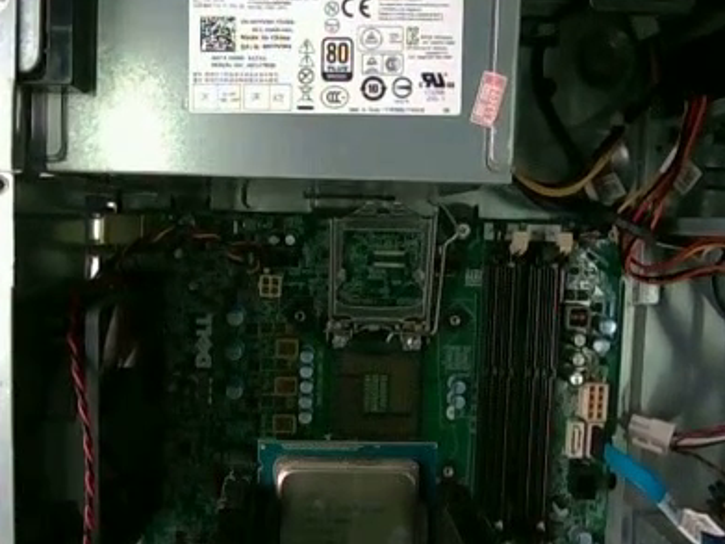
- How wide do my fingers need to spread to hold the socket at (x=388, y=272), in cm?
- 5.1 centimeters
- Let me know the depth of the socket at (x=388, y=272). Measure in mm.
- 354 millimeters
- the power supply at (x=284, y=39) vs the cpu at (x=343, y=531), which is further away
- the power supply
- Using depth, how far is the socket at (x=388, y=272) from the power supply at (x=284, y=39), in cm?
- 16.6 centimeters
